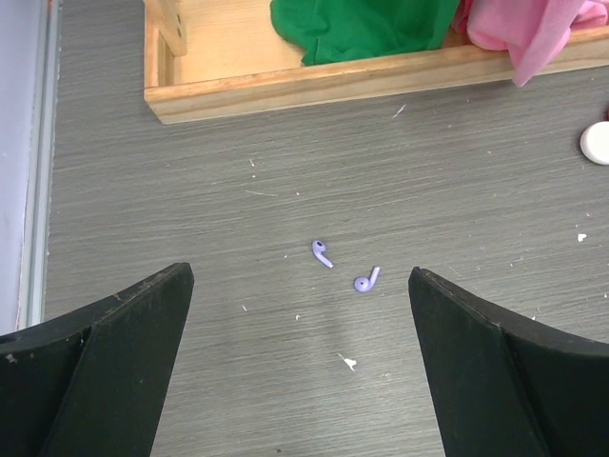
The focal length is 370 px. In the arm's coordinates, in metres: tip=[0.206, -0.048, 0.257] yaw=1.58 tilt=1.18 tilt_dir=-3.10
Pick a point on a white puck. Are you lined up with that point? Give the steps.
White puck: at (595, 138)
Where the gripper would land if lowered straight down: (314, 317)
Offset right in the image ≈ 0.308 m
Offset up in the image ≈ 0.192 m
Image right, in the arm's axes = (cos(yaw), sin(yaw)) = (cos(1.58), sin(1.58)) = (-0.009, 1.000)
Image up, in the arm's axes = (-sin(yaw), cos(yaw)) = (-1.000, -0.009)
Move = offset right × image right + offset up × image up = 0.308 × (-0.009, 1.000) + 0.192 × (-1.000, -0.009) = (-0.195, 0.306) m
Target = tip + move = (0.206, -0.048) + (-0.195, 0.306) = (0.011, 0.258) m
Distance to move = √((-0.195)² + 0.306²) = 0.363 m
Lined up (within 0.02 m)? 0.363 ≥ 0.02, so no
